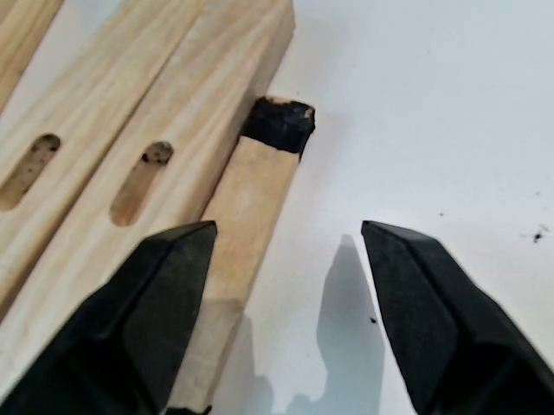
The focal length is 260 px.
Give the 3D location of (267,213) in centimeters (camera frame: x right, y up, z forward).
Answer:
(-0.5, 0.3, 10.6)

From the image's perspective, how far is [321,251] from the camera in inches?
4.34

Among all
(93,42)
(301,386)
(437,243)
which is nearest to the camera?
(437,243)

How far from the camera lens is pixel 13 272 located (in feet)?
0.302

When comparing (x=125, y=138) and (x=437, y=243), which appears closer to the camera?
(x=437, y=243)

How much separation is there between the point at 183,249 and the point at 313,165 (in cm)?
7.4

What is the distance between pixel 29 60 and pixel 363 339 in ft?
0.788

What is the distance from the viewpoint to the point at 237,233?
4.09 inches

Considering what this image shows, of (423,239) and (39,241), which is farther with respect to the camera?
(39,241)

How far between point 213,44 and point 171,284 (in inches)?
4.36

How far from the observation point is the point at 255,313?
0.103 m

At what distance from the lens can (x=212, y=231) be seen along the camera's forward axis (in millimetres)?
94

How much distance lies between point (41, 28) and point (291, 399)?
249 millimetres

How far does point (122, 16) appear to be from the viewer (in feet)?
0.427

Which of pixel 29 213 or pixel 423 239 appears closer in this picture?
pixel 423 239

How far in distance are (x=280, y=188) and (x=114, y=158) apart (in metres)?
0.068

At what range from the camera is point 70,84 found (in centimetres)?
11.8

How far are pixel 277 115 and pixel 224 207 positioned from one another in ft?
0.158

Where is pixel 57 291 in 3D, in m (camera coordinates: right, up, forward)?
(-0.079, -0.025, 0.093)

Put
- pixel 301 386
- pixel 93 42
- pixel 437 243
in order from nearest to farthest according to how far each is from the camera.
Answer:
pixel 437 243 < pixel 301 386 < pixel 93 42

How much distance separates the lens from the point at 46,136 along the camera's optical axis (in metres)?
0.112

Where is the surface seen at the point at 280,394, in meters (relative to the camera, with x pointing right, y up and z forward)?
(0.000, -0.061, 0.093)

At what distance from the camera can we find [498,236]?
0.108 meters
